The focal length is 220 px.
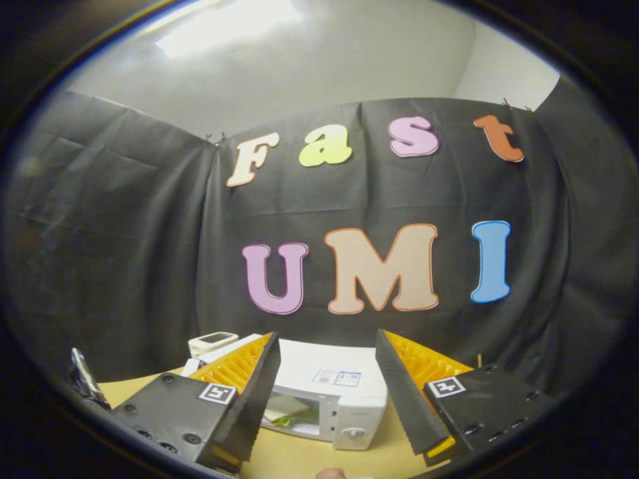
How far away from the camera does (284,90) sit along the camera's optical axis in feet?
2.524

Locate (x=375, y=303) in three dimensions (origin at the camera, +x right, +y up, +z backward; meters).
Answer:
(0.173, -0.224, -0.618)

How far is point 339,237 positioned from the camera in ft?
2.238

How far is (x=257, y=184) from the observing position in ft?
2.732

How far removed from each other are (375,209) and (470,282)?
0.413 metres

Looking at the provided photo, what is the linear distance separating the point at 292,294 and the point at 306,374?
37.9 centimetres

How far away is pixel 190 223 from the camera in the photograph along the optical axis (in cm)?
88.5

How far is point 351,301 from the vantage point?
64.4 centimetres

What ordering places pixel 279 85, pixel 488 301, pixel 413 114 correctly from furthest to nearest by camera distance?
pixel 279 85, pixel 413 114, pixel 488 301

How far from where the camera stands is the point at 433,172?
598mm

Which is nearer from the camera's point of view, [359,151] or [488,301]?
[488,301]

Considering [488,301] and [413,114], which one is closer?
[488,301]

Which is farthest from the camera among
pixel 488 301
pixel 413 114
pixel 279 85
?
pixel 279 85

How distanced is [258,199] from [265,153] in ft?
0.818

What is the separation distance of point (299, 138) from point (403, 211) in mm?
547

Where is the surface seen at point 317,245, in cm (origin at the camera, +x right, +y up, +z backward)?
(-0.5, -2.4, -70.4)

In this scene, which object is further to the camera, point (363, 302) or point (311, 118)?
point (311, 118)

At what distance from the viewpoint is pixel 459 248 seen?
55.1 cm

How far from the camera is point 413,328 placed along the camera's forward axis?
22.45 inches

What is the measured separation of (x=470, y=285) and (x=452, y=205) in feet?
0.964

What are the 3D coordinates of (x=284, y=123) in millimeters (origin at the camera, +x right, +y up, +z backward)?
(-166, 617, -848)

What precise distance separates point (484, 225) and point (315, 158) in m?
0.656

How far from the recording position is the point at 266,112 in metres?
0.931
